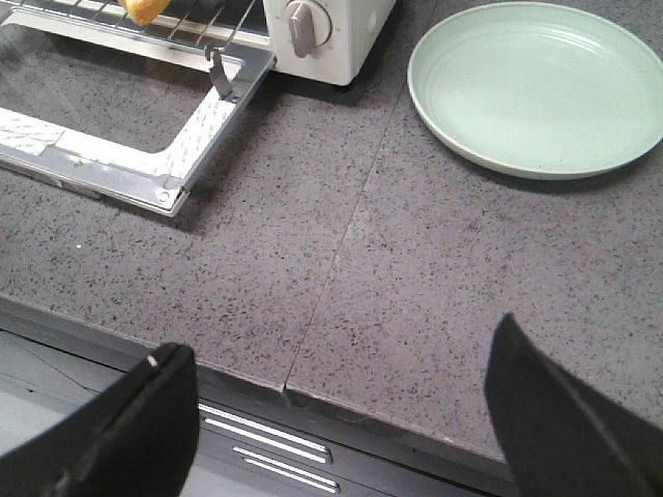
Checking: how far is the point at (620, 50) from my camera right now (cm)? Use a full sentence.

The point at (620, 50) lies at roughly 42.0 centimeters from the camera.

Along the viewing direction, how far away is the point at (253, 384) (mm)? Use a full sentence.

In this image, the depth of the point at (253, 384) is roughly 305 millimeters.

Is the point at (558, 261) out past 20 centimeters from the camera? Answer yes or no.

Yes

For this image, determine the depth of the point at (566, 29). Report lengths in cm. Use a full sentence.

The z-distance from the camera to the point at (566, 29) is 44.2 centimeters.

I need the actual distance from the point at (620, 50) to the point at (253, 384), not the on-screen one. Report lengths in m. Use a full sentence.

The point at (620, 50) and the point at (253, 384) sit about 0.388 meters from each other.

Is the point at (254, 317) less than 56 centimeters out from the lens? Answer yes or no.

Yes

